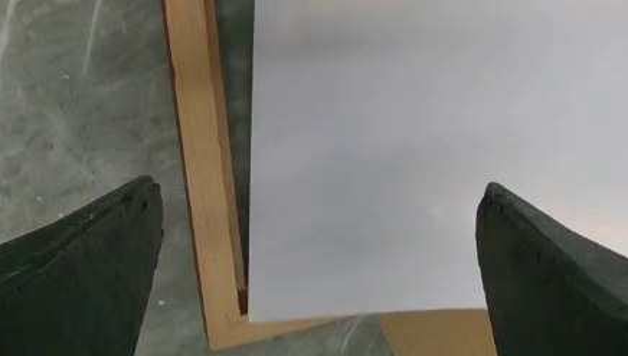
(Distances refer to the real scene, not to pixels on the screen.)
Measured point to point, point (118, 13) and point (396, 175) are 13.3 centimeters apart.
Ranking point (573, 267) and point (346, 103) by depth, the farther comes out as point (346, 103).
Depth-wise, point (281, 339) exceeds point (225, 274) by 4.9 centimeters.
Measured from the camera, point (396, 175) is 27.4 centimeters away.
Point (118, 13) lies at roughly 24.3 centimeters from the camera.
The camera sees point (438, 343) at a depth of 34.1 centimeters.
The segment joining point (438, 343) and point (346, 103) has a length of 15.4 centimeters.
